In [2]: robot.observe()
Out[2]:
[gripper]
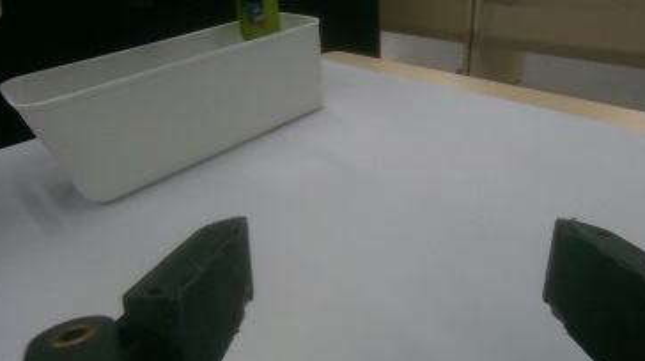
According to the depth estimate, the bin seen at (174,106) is 331mm from the camera.
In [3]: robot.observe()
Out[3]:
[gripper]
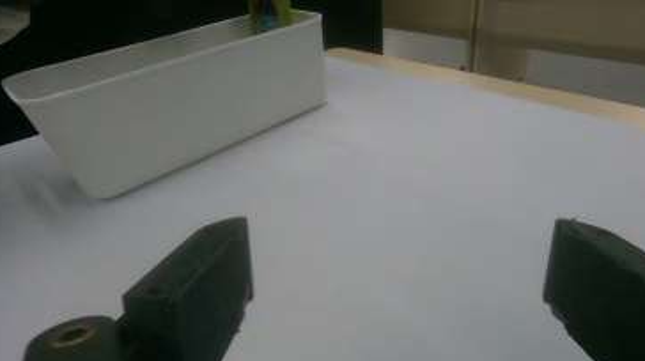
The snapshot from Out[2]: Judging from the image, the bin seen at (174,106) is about 258mm long.
